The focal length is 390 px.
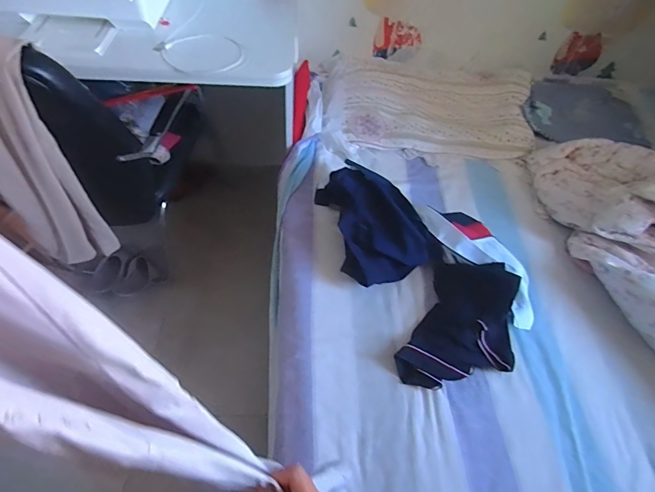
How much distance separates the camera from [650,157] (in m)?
1.106

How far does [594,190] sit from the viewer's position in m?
1.116

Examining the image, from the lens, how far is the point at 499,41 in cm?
144.2

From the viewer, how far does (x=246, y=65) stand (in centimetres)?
104.3

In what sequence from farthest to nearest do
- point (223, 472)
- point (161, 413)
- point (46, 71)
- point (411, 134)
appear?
point (411, 134)
point (46, 71)
point (223, 472)
point (161, 413)

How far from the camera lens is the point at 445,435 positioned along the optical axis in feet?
2.670

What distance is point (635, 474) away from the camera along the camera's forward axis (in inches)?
30.39

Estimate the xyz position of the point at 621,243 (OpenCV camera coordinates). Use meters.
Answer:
(0.755, -0.007, 1.012)

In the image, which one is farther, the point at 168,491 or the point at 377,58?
the point at 377,58

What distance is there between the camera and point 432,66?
1.489 m

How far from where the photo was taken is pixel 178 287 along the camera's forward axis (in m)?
1.438

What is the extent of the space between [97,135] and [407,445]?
980mm

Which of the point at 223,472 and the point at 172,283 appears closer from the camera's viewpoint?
the point at 223,472

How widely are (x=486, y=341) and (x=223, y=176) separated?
111.7 centimetres

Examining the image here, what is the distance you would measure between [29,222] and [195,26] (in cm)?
67.2

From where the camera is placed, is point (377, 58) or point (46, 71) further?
point (377, 58)

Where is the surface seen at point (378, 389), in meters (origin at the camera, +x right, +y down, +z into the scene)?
(0.112, 0.315, 0.867)

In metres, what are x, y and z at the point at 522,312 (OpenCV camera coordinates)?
(0.448, 0.151, 0.903)

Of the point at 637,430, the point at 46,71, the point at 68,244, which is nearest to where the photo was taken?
the point at 46,71

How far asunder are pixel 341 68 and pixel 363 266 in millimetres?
853

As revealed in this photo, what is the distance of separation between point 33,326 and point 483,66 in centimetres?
166.0

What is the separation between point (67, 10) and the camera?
3.513 feet

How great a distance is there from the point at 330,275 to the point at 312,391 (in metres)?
0.282
